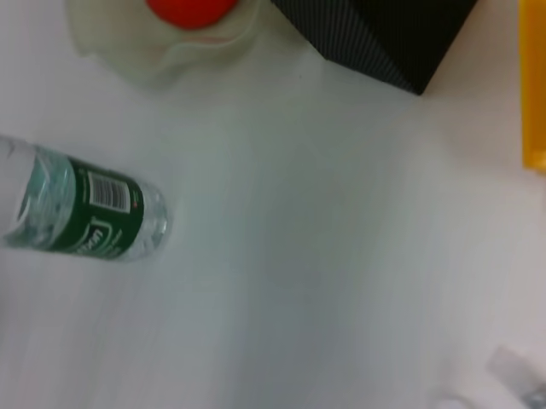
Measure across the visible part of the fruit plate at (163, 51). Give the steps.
True span: about 12.4 cm
Opposite edges: (74, 43), (250, 43)
Apparent span = 250 - 74 = 176 px
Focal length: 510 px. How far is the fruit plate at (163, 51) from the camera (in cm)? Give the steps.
Depth = focal length * true span / apparent span = 510 * 12.4 / 176 = 35.9 cm
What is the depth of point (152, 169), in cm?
38.0
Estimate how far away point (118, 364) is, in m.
0.358
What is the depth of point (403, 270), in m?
0.272
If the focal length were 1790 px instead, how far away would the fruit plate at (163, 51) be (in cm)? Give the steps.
Depth = focal length * true span / apparent span = 1790 * 12.4 / 176 = 126.1 cm
